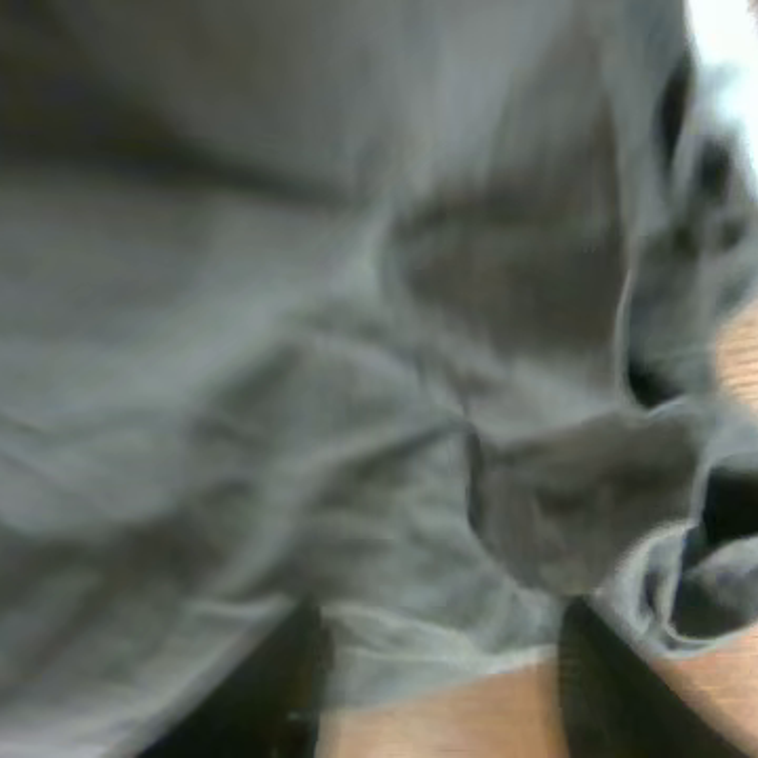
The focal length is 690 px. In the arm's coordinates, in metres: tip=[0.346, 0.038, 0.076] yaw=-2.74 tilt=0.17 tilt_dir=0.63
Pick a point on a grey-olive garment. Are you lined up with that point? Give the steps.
Grey-olive garment: pixel (266, 276)
Going straight down, the gripper lands at: (492, 393)
Offset right in the picture ≈ -0.056 m
Offset up in the picture ≈ 0.022 m
Picture right, in the arm's axes = (cos(yaw), sin(yaw)) = (cos(-2.74), sin(-2.74)) = (-0.920, -0.391)
Picture up, in the arm's axes = (-sin(yaw), cos(yaw)) = (0.391, -0.920)
Move = offset right × picture right + offset up × picture up = -0.056 × (-0.920, -0.391) + 0.022 × (0.391, -0.920) = (0.060, 0.002) m
Target = tip + move = (0.346, 0.038) + (0.060, 0.002) = (0.406, 0.040) m
Distance to move = √(0.060² + 0.002²) = 0.060 m
Lined up (within 0.02 m)? 0.060 ≥ 0.02, so no
